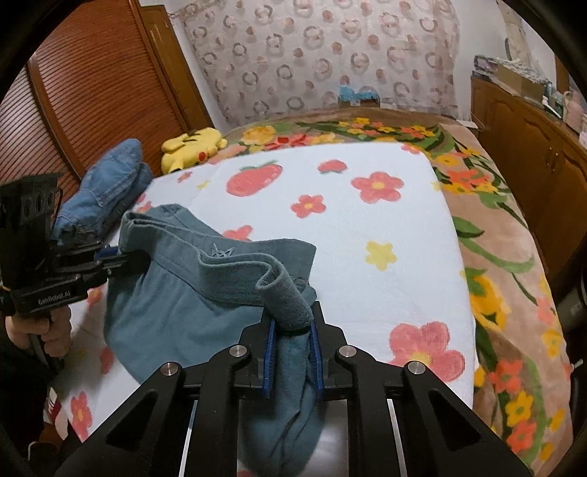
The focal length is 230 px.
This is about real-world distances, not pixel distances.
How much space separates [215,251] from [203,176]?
0.242 meters

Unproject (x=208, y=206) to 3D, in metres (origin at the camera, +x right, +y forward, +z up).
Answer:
(-0.105, 0.273, 0.059)

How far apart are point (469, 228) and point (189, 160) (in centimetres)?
108.0

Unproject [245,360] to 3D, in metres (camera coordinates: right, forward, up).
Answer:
(-0.016, 0.074, -0.038)

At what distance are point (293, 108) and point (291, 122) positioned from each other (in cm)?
79.3

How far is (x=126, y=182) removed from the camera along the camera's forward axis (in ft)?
1.072

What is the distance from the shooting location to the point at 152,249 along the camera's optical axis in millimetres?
169

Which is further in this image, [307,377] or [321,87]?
[321,87]

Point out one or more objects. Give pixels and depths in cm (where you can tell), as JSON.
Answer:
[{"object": "floral blanket", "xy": [506, 257]}, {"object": "folded denim garment", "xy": [106, 187], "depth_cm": 28.1}, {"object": "pants", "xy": [175, 316], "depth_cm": 14.4}, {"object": "yellow plush toy", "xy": [192, 145], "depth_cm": 95.0}]

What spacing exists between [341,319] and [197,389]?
10.1 centimetres

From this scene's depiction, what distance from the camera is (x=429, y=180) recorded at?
20.3cm

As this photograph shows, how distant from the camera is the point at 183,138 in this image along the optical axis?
38.70 inches

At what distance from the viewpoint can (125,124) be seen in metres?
0.713

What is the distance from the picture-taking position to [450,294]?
0.419 ft

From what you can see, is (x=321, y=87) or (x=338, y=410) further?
(x=321, y=87)

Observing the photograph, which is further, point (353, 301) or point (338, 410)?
point (353, 301)

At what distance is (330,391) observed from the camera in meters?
0.065

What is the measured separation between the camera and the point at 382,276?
15.2 cm
